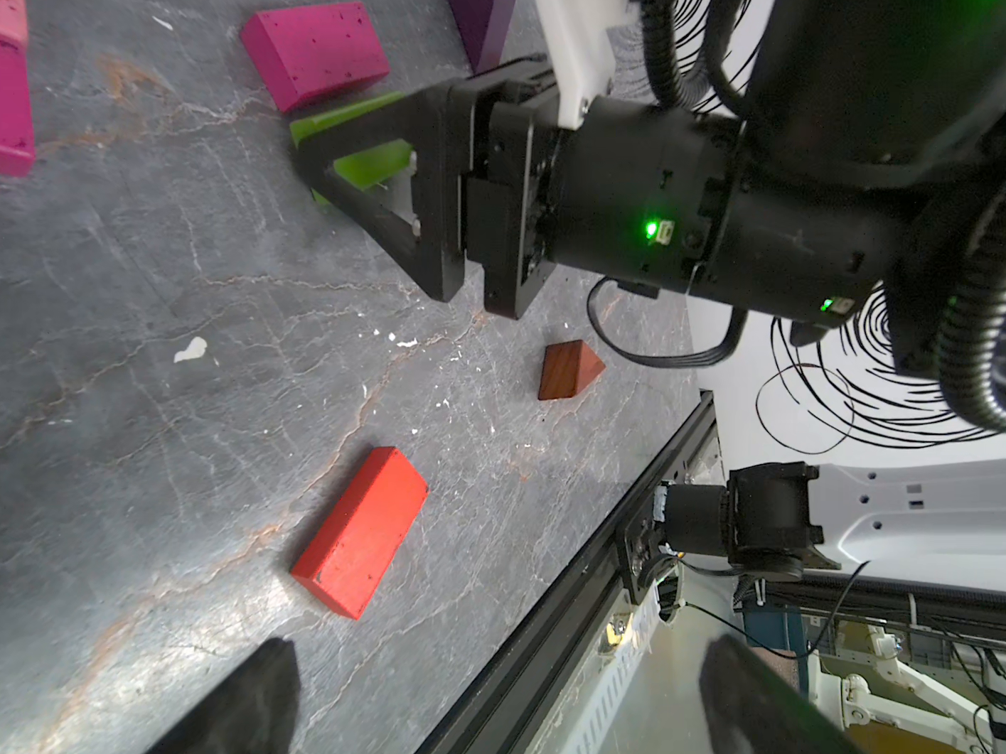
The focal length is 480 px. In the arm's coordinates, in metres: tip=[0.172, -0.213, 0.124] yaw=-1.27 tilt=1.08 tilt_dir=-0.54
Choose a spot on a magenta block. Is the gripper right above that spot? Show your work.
Magenta block: at (314, 48)
Going straight down, the gripper lands at: (221, 581)
Offset right in the picture: about 0.012 m
Offset up in the picture: about 0.192 m
Picture right, in the arm's axes = (cos(yaw), sin(yaw)) = (cos(-1.27), sin(-1.27)) = (0.296, -0.955)
Picture up, in the arm's axes = (-sin(yaw), cos(yaw)) = (0.955, 0.296)
Move = offset right * picture right + offset up * picture up = 0.012 * (0.296, -0.955) + 0.192 * (0.955, 0.296) = (0.187, 0.045) m
Goal = tip + move = (0.172, -0.213) + (0.187, 0.045) = (0.359, -0.168) m
Distance to move = sqrt(0.187^2 + 0.045^2) = 0.192 m
Lined up (within 0.02 m)? 0.192 >= 0.02, so no
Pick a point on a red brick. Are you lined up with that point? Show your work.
Red brick: at (348, 557)
Going straight down, the gripper lands at: (221, 581)
Offset right in the picture: about 0.040 m
Offset up in the picture: about 0.003 m
Picture right, in the arm's axes = (cos(yaw), sin(yaw)) = (cos(-1.27), sin(-1.27)) = (0.296, -0.955)
Picture up, in the arm's axes = (-sin(yaw), cos(yaw)) = (0.955, 0.296)
Move = offset right * picture right + offset up * picture up = 0.040 * (0.296, -0.955) + 0.003 * (0.955, 0.296) = (0.015, -0.037) m
Goal = tip + move = (0.172, -0.213) + (0.015, -0.037) = (0.187, -0.250) m
Distance to move = sqrt(0.015^2 + (-0.037)^2) = 0.040 m
Lined up (within 0.02 m)? 0.040 >= 0.02, so no
